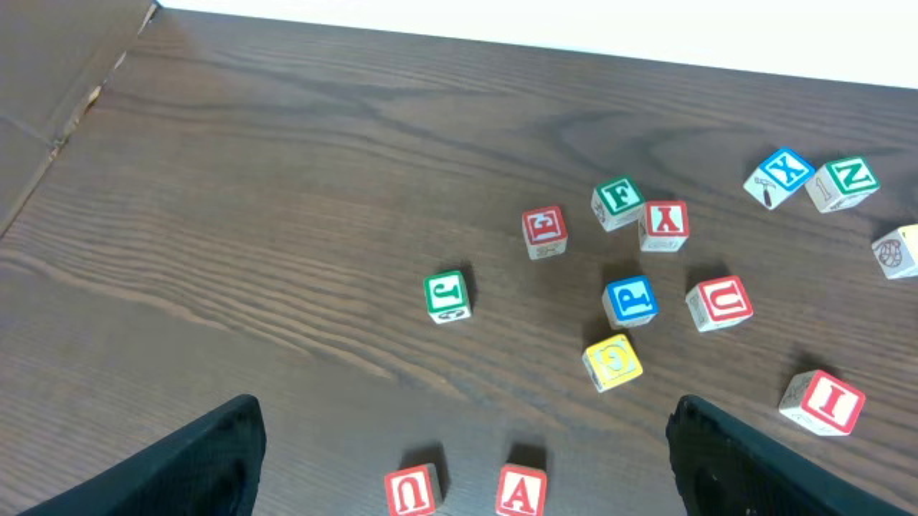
The yellow-topped cube appears at a camera distance of 325 mm.
Along the camera's viewing axis, the block @ <821, 402> is 297 mm out.
The yellow-topped cube is approximately 34 mm in width.
The Euclidean distance from the block @ <821, 402> to the yellow-topped cube @ <610, 359> measures 133 mm.
